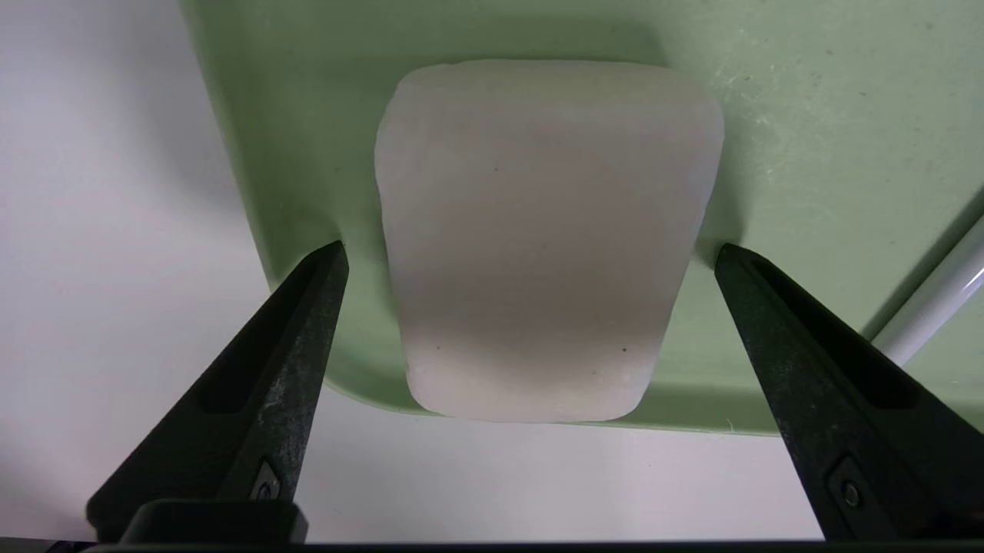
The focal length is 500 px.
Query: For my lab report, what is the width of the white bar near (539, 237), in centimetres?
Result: 5.8
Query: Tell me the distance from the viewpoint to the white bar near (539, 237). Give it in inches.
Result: 3.6
